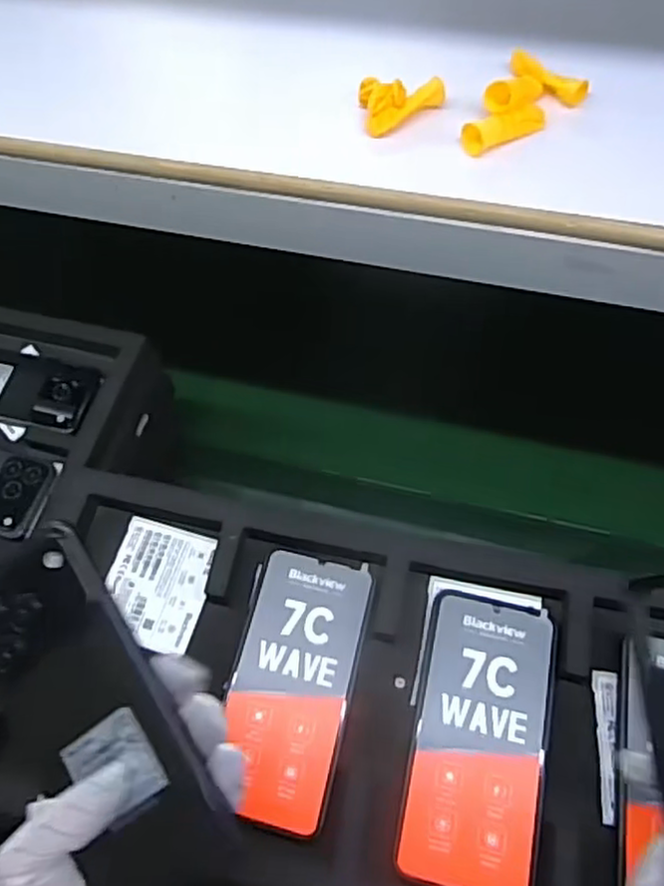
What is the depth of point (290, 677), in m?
0.436
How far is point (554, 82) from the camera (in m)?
0.472
